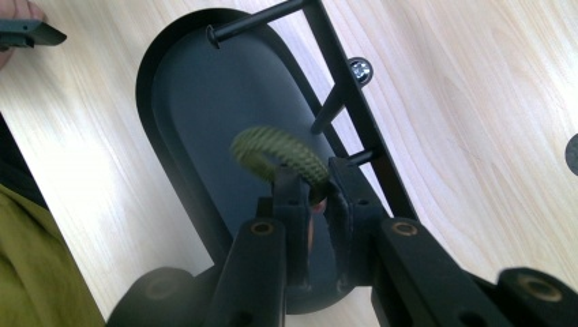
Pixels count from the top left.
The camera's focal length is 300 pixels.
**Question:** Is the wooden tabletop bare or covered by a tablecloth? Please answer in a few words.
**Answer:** Bare, with no tablecloth

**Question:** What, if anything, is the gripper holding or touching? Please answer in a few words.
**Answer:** A green woven or braided loop

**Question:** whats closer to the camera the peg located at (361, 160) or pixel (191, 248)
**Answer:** peg located at (361, 160)

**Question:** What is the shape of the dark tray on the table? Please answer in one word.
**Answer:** Oval

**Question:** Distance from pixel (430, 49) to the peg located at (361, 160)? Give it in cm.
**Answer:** 26.3

